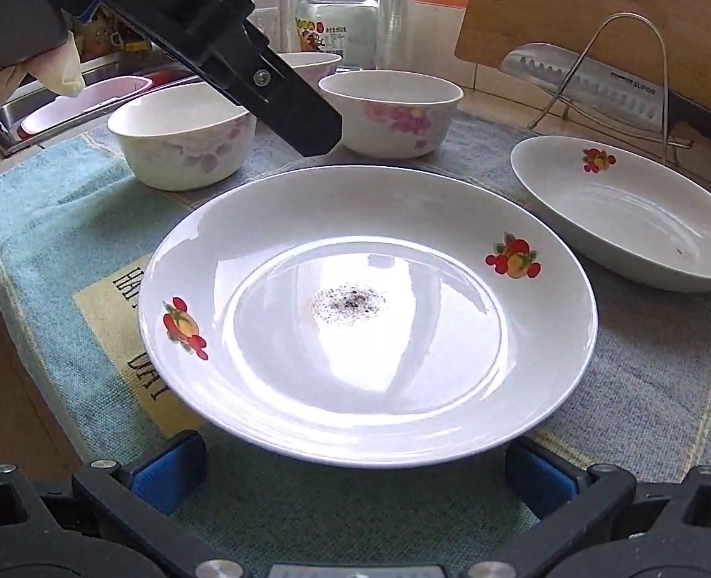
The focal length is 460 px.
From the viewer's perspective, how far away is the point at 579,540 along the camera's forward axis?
0.060m

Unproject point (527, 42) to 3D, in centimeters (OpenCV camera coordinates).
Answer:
(17.7, -26.1, 41.0)

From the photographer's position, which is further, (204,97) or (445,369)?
(204,97)

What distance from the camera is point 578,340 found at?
0.147 m

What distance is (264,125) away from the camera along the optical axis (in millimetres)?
397

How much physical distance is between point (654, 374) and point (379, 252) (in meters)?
0.148

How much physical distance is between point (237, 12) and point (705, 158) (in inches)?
20.43

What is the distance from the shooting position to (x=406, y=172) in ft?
0.811

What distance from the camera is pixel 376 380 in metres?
0.168

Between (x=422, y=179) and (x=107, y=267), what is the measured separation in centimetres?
18.2

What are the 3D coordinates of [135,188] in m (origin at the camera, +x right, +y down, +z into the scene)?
(-0.160, -0.076, 0.306)

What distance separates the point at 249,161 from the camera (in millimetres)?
337

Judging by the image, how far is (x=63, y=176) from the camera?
1.098 feet

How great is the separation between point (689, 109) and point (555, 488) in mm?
406

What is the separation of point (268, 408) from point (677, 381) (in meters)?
0.183

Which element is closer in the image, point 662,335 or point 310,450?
point 310,450

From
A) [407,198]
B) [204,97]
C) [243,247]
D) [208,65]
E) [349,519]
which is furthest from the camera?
[204,97]

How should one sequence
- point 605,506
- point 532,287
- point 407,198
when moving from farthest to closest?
point 407,198 > point 532,287 > point 605,506

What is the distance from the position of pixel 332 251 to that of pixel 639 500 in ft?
0.596

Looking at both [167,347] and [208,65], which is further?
[167,347]

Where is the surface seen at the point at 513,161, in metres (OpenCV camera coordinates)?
(0.098, -0.081, 0.271)

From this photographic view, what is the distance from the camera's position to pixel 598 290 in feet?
0.738

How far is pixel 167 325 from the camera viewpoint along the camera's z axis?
16.3 centimetres
